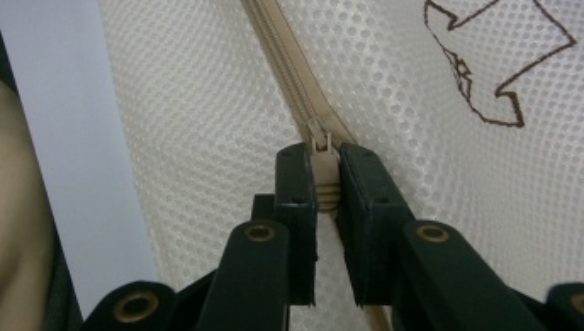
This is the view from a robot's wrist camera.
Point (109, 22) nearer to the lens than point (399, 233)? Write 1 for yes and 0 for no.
0
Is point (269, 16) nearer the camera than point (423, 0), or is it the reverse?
Point (269, 16)
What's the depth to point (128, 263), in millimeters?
~159 millimeters
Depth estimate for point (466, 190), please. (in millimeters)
~124 millimeters
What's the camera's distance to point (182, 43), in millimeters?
~138 millimeters
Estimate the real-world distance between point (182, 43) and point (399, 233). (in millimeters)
~109 millimeters
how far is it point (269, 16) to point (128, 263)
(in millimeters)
~119 millimeters
